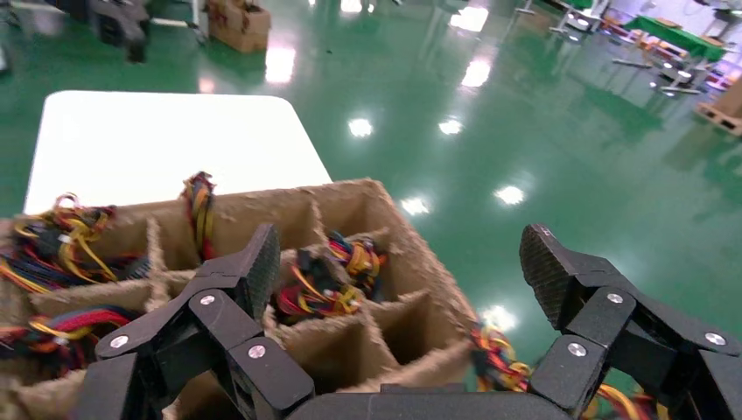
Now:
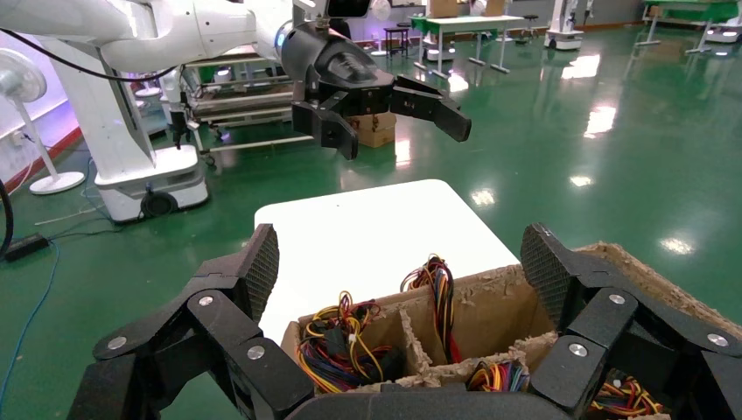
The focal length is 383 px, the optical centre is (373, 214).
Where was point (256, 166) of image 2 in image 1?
[92, 43]
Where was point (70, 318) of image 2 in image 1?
out of view
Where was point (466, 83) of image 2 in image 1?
[360, 6]
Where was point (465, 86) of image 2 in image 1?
[358, 8]
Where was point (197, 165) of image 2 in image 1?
out of view
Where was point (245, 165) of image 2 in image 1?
[72, 38]
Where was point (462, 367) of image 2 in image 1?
[194, 274]
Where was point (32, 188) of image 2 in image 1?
out of view
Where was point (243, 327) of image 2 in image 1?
on the gripper
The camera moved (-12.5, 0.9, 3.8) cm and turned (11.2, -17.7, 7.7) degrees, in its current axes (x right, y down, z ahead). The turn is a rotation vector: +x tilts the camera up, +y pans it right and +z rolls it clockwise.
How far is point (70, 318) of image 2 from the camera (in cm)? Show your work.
In image 1: out of view, so can't triangulate
Estimated depth ~ 147.1 cm
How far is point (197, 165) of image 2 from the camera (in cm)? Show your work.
In image 1: out of view, so can't triangulate
Estimated depth ~ 202.3 cm
